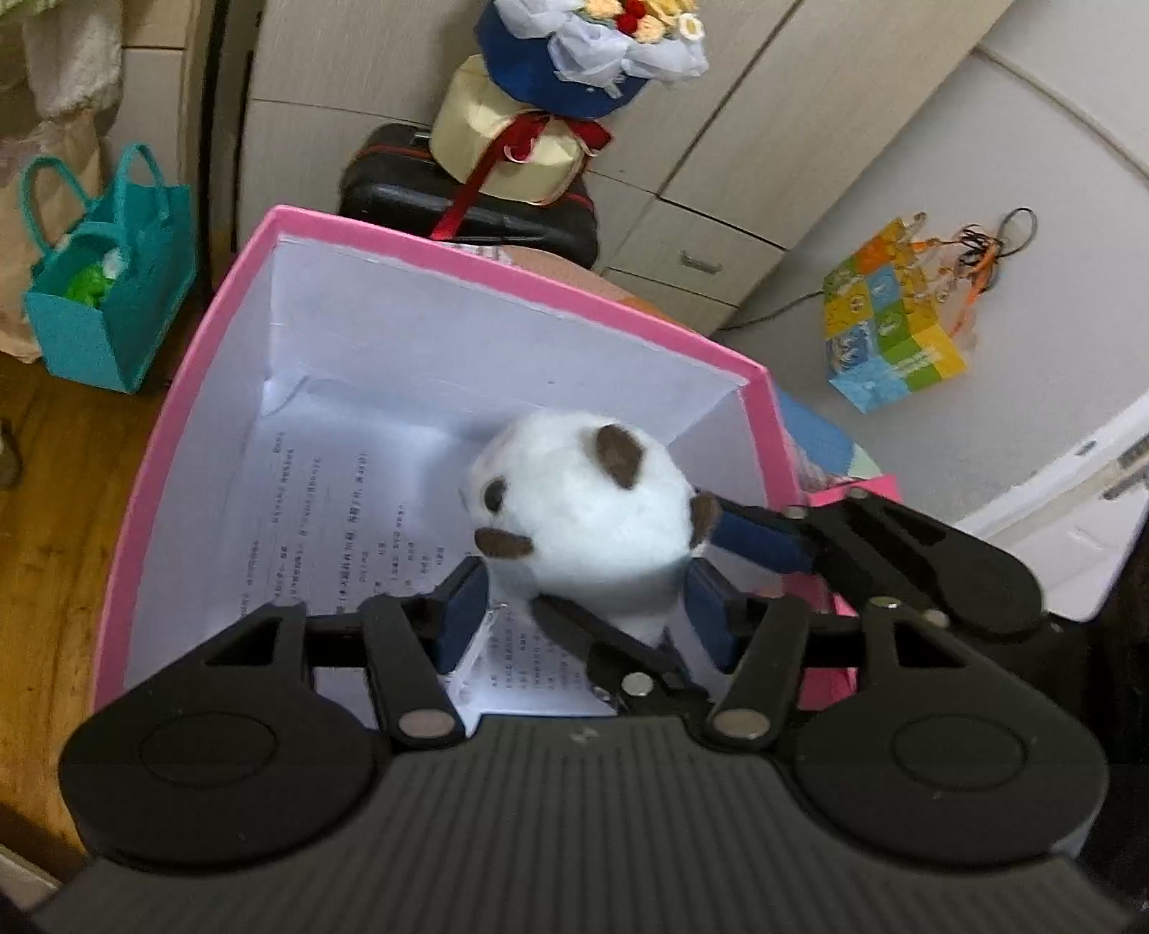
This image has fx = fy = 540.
Please work out how wide the white plush toy seen at 580,507 is. No need to be exact.
Answer: Approx. 7 cm
camera to the white plush toy seen at 580,507 distance pls
No need to be exact.
Answer: Approx. 14 cm
how far away is the black case seen at 393,183 from the camera in this shot
No need to be exact.
Answer: Approx. 57 cm
Quick one: depth of the teal bag seen at 141,293? No need to be exact.
Answer: Approx. 55 cm
